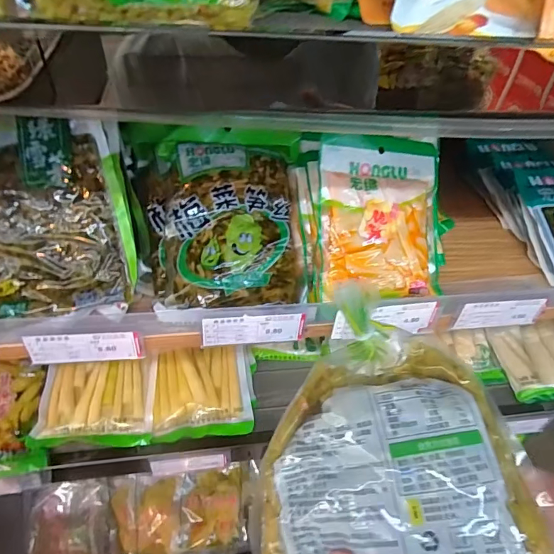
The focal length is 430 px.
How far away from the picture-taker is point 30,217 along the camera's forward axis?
1.238ft

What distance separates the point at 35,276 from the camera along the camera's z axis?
383 millimetres

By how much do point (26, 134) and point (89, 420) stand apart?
354mm

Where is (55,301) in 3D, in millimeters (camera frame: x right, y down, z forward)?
(-195, 22, 375)

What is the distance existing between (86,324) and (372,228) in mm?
281

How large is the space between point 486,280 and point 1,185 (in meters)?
0.506

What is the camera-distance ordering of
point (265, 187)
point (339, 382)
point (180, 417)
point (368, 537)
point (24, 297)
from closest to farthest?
1. point (368, 537)
2. point (339, 382)
3. point (24, 297)
4. point (265, 187)
5. point (180, 417)

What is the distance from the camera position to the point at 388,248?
418 millimetres

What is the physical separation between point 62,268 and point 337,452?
0.997ft

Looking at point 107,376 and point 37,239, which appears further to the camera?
point 107,376

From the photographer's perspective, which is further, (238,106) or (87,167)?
(238,106)

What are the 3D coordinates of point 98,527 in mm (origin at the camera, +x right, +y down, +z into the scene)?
(-354, 496, 843)

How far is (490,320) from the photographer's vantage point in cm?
44.6

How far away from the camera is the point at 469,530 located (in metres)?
0.176

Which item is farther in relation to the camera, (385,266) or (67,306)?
(385,266)

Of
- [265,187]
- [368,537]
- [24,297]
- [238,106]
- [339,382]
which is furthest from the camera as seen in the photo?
[238,106]

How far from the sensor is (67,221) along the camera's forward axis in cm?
38.1

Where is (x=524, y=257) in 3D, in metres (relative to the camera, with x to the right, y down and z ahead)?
(0.297, -0.023, 0.510)

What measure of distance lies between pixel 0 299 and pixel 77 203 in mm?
107

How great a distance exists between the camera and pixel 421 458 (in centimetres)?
18.6

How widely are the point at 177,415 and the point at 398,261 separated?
350mm

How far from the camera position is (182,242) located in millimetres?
412

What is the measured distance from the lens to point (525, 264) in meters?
0.500
